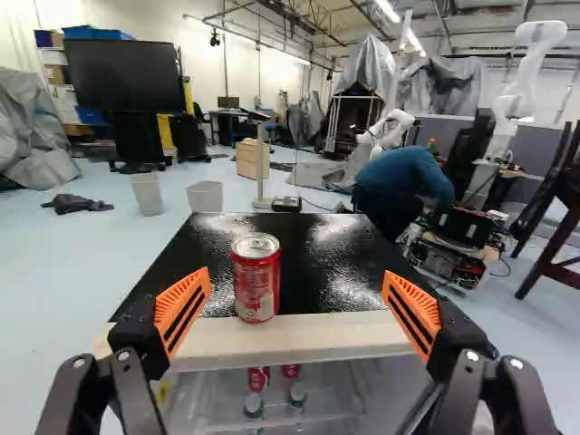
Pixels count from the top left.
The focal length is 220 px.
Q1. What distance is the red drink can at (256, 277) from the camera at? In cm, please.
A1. around 26.1 cm

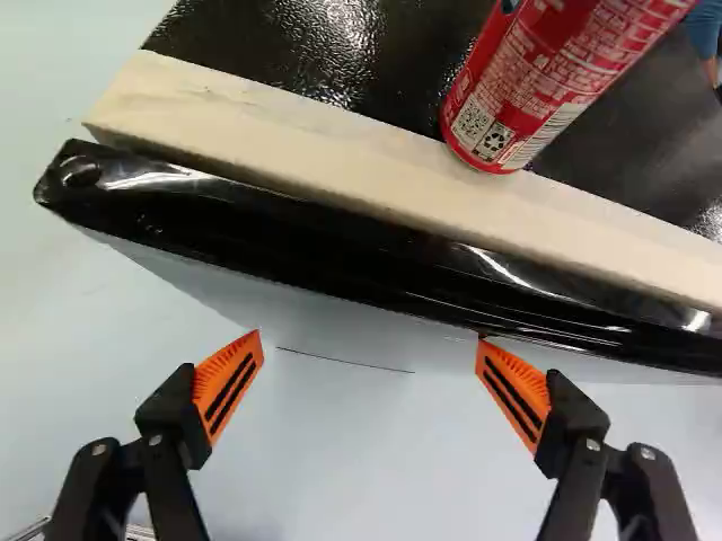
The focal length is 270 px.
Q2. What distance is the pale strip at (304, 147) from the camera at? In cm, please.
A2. around 13.4 cm

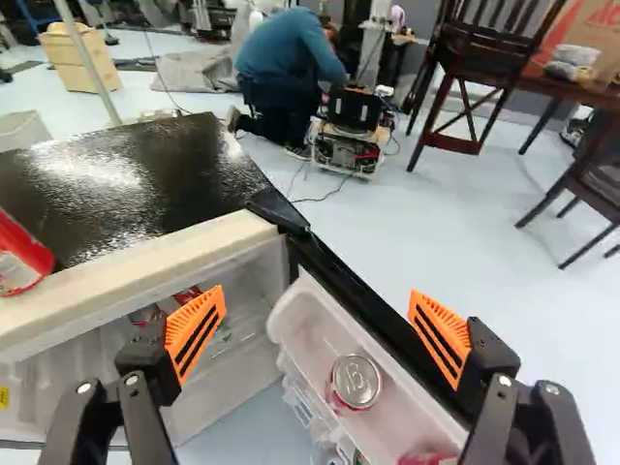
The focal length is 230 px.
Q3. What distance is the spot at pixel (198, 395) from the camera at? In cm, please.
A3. around 72.3 cm

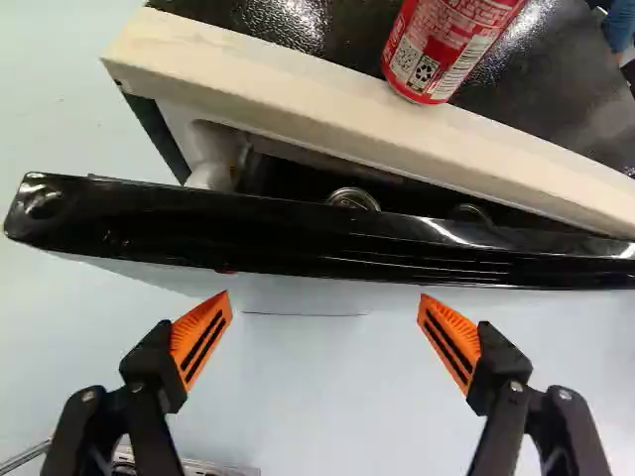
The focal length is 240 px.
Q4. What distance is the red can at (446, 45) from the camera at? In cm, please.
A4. around 13.0 cm

